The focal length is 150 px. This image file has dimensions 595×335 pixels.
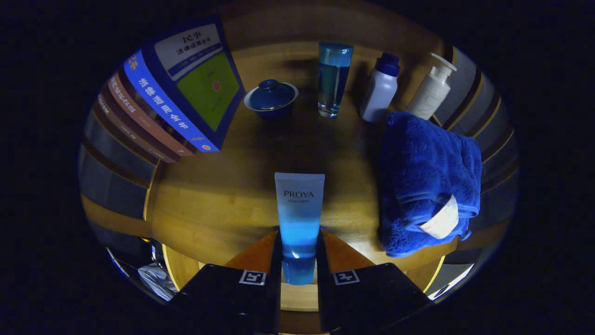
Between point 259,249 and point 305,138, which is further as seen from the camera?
point 305,138

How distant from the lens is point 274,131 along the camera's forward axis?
21.7 cm

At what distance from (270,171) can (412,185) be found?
0.16m

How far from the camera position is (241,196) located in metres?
0.18

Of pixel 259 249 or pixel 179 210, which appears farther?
pixel 179 210

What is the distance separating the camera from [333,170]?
18.9cm

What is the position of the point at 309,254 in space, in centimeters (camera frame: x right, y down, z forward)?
(0.7, 7.9, 11.3)

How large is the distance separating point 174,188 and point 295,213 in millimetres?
218

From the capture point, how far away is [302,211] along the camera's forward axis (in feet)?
0.35

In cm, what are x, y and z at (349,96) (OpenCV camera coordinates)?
(9.4, -17.1, 24.8)

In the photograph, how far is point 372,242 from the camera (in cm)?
15.1

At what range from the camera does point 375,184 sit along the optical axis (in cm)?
18.0

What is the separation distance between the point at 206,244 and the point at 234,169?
127 mm

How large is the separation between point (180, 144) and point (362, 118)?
0.30 metres

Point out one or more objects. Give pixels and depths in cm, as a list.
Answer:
- blue tube (299,218): 10.9 cm
- folded towel (428,181): 9.3 cm
- countertop (218,204): 17.5 cm

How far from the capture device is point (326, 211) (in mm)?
168

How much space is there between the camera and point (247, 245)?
15.4 cm

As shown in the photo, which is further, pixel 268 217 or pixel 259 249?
pixel 268 217
